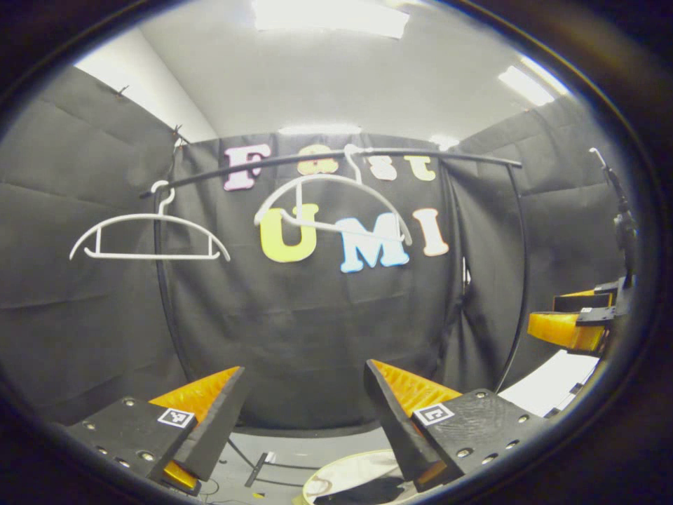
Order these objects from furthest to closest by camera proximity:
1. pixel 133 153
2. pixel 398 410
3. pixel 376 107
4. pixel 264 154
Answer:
pixel 376 107, pixel 264 154, pixel 133 153, pixel 398 410

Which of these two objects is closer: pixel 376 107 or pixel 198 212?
pixel 198 212

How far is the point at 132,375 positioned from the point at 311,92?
305.2 cm

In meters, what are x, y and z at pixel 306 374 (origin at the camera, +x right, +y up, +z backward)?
(-0.124, -0.682, -0.952)

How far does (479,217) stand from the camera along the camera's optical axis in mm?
1067

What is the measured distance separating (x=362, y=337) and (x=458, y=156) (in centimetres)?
96.7

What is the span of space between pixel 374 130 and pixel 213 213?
2639 mm

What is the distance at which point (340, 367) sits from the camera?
0.99 m

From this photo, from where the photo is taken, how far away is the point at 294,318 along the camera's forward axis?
1.00 metres

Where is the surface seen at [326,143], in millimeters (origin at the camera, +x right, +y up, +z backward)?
(-39, 765, -1241)

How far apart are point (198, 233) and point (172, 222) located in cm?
17.1

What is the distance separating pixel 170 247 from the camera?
89.9 cm

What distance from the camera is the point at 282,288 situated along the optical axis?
3.367ft

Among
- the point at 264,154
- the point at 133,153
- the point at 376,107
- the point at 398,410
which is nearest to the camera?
the point at 398,410

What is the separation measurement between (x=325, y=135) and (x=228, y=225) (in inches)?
34.34

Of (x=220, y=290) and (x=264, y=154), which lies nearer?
(x=220, y=290)

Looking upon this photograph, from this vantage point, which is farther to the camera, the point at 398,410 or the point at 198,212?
the point at 198,212

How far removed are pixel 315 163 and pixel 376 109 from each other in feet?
6.16

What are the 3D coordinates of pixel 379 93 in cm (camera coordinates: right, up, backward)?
(59.5, 205.1, -193.0)

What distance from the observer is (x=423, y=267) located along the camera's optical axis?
1.15m

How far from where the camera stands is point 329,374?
97.2 centimetres

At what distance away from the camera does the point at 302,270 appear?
41.75 inches

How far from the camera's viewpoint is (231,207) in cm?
105.4
